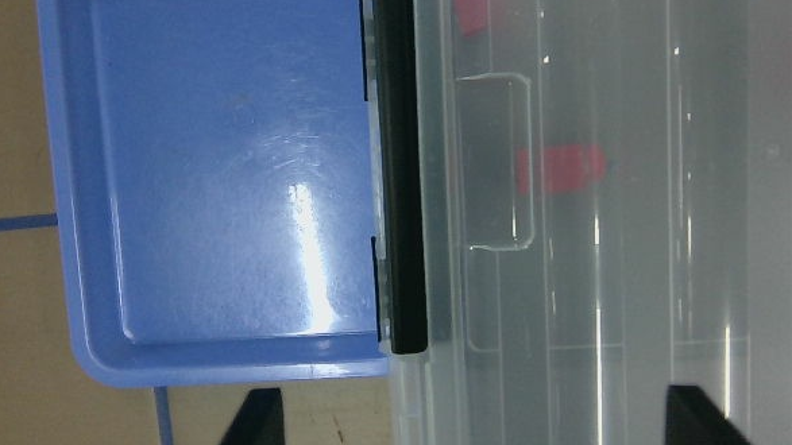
Which way must the latch move to reach the tray near [225, 138], left or right?
Left

Destination is the tray near [225, 138]. Moving the latch there: closer to the camera or farther from the camera?
Farther

